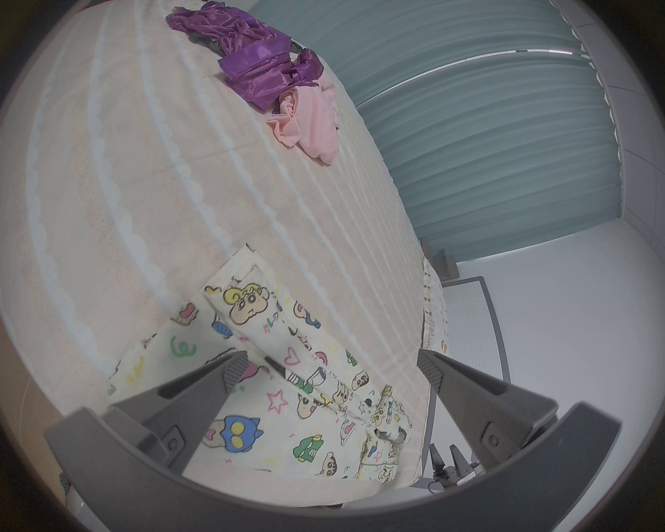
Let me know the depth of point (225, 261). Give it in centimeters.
16.8 cm
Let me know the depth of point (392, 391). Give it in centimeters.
41.1 cm
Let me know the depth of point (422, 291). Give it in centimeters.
94.0 cm
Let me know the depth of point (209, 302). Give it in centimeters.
13.7 cm
